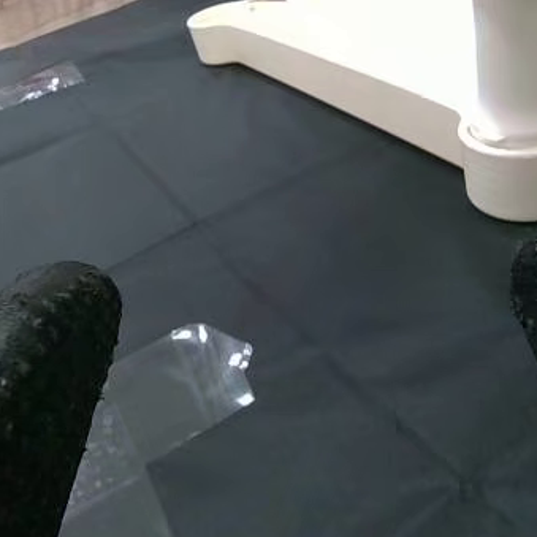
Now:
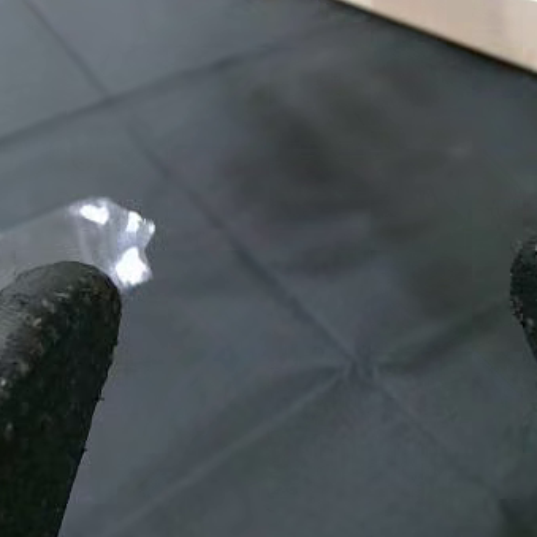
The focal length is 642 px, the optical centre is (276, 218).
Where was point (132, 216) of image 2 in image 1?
[229, 339]
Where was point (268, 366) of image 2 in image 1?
[377, 489]
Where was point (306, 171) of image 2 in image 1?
[391, 280]
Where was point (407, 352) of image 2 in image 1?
[516, 466]
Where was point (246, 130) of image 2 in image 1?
[328, 243]
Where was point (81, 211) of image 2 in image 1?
[183, 337]
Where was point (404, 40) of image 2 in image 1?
hidden
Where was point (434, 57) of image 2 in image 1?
hidden
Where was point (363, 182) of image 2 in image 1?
[449, 287]
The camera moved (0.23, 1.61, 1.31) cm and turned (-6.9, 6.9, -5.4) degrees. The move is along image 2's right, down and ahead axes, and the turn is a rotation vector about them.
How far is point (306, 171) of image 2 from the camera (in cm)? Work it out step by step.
Same point in image 1: (391, 280)
Lens distortion: small
Corrected for the turn = (391, 280) rotated by (6.9, -6.9, 5.4) degrees = (310, 209)
Shift in y = 209 − 171 = 38 px
Pixels from centre = 209 − 218 = -9 px
Depth = (focal length × move down − pixels from centre × move ahead) / shift = (642 × 1.61 − (-9) × 1.31) / 38 = (1033.62 − (-11.79)) / 38 = 1045.41 / 38 = 27.5 cm
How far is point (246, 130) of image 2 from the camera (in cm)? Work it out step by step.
Same point in image 1: (328, 243)
Lens distortion: small
Corrected for the turn = (328, 243) rotated by (6.9, -6.9, 5.4) degrees = (252, 167)
Shift in y = 167 − 130 = 37 px
Pixels from centre = 167 − 218 = -51 px
Depth = (focal length × move down − pixels from centre × move ahead) / shift = (642 × 1.61 − (-51) × 1.31) / 37 = (1033.62 − (-66.81)) / 37 = 1100.43 / 37 = 29.7 cm
